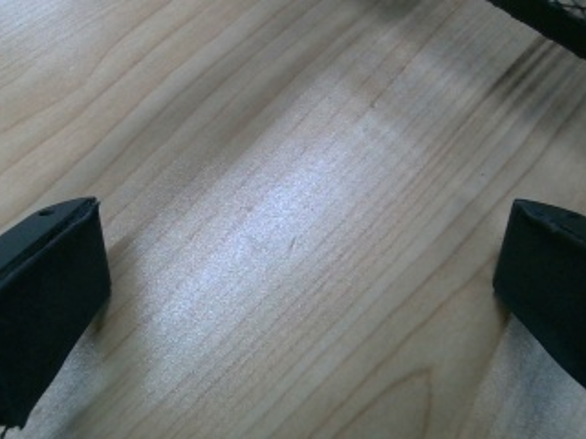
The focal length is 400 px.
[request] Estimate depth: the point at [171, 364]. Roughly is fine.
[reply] 91 mm
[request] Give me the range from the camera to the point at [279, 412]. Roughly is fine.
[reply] 89 mm
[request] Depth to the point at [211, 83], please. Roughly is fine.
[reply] 121 mm
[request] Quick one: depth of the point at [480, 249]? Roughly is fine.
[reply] 105 mm
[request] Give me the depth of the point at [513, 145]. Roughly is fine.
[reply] 117 mm
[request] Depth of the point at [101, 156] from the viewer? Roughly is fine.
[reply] 110 mm
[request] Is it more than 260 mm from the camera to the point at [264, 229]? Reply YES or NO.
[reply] NO
